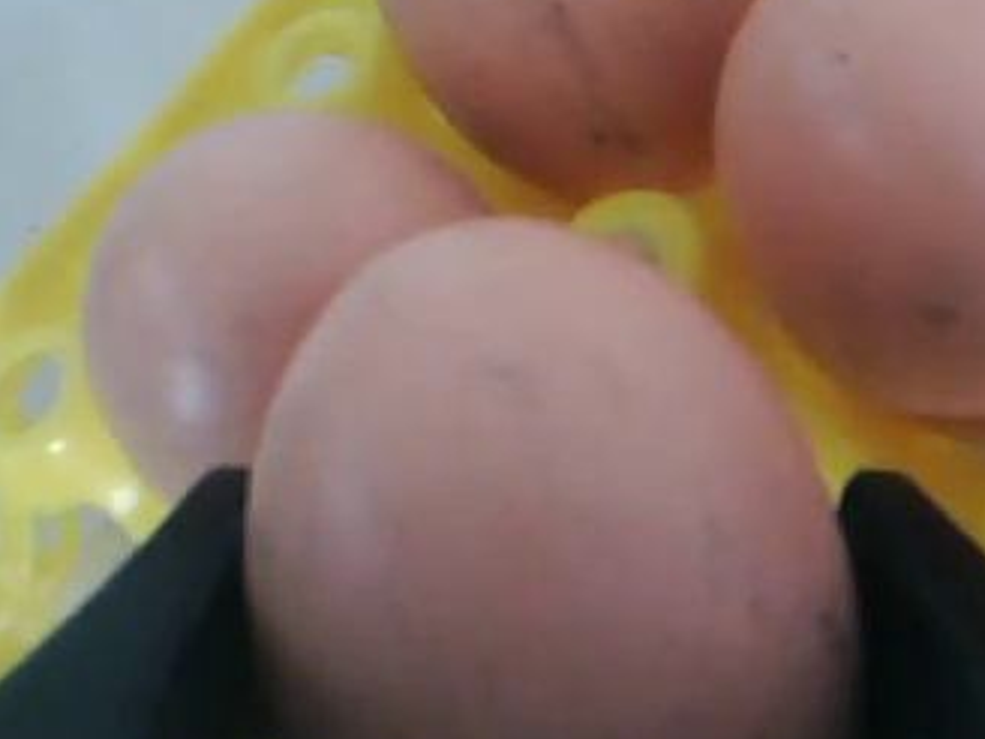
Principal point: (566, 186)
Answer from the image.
Prompt: Using the camera's axis convention (x right, y up, z backward), give the vector in metres that goes from the gripper's fingertips to the brown egg.
Response: -0.001, 0.011, 0.033

